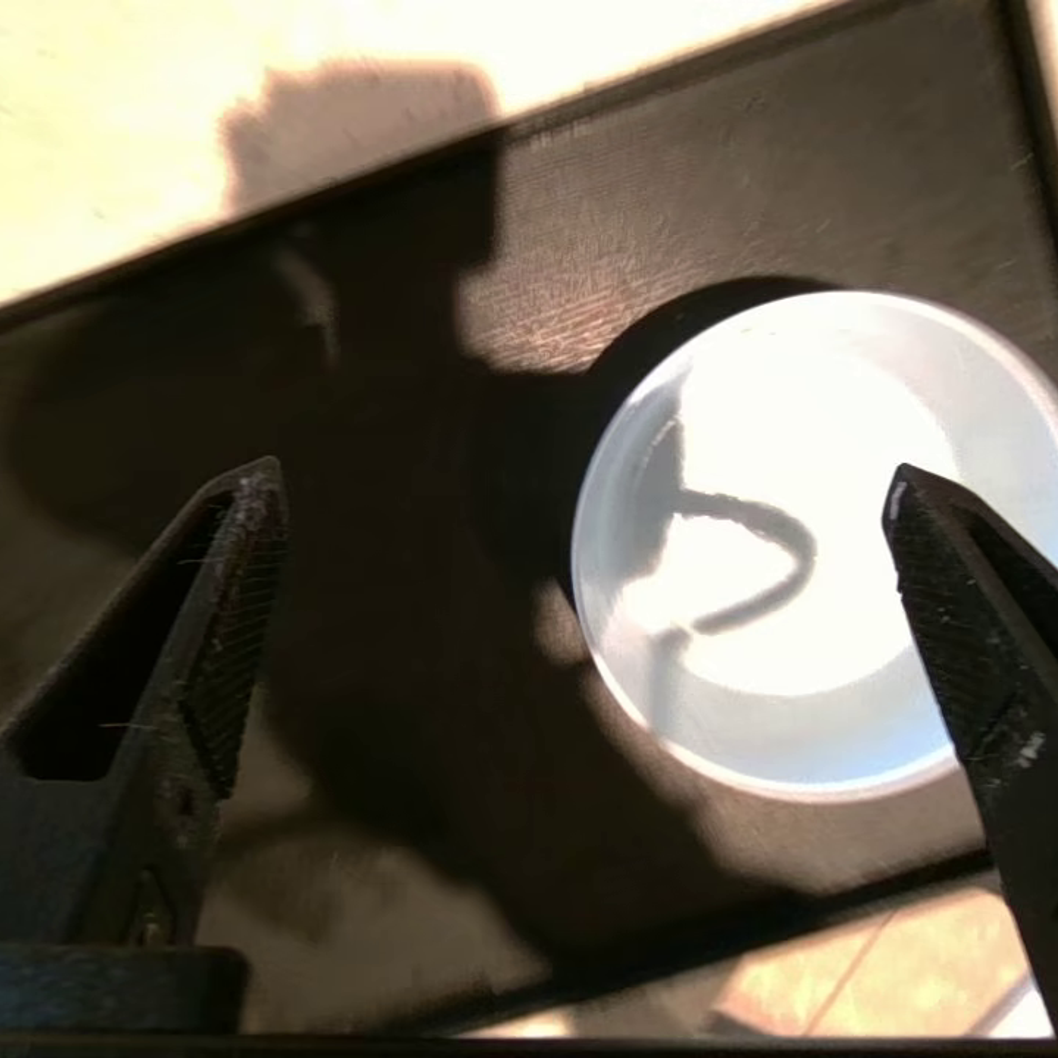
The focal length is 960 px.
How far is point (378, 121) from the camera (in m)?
0.256
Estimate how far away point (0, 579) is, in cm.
27.5
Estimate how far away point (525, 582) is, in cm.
27.5
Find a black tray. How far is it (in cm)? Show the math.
Pixel: (482, 864)
Edges: (369, 178), (654, 974)
Size in pixels = sqrt((654 - 369)**2 + (974 - 178)**2) = 845 px
Actual size ~ 24.8 cm
Distance from the camera = focal length * actual size / size in pixels = 960 * 24.8 / 845 = 28.2 cm
